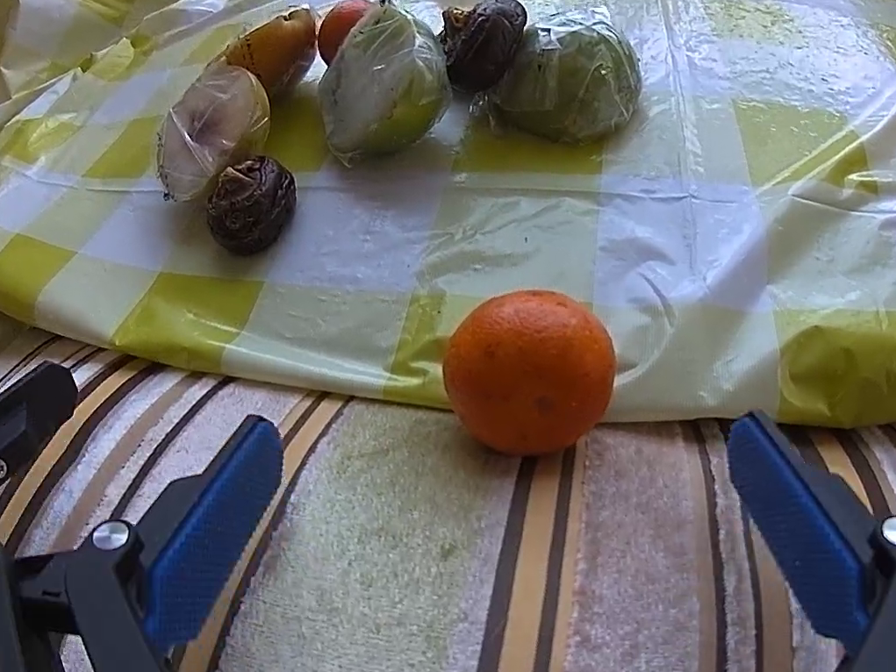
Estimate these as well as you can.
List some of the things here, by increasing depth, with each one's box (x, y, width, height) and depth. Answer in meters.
orange fruit: [442, 290, 174, 165], 0.118 m
dark brown wrinkled fruit: [206, 156, 91, 99], 0.177 m
green fruit in plastic: [318, 0, 133, 163], 0.180 m
green fruit in plastic: [490, 16, 152, 127], 0.189 m
pale onion in plastic: [156, 59, 114, 142], 0.191 m
yellow brown fruit: [224, 7, 94, 94], 0.206 m

